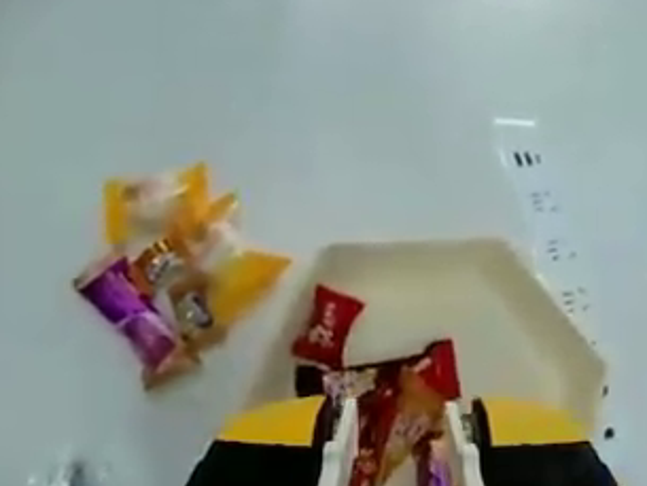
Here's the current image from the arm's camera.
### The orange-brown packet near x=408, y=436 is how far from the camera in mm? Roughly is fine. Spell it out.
two hundred twenty-five millimetres

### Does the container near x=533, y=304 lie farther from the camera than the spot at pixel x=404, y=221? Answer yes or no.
no

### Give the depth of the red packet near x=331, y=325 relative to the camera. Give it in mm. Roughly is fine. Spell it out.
two hundred fifty-one millimetres

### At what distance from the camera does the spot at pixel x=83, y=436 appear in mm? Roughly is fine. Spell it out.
two hundred twenty-four millimetres

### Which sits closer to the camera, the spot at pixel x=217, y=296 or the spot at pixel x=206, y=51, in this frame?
the spot at pixel x=217, y=296

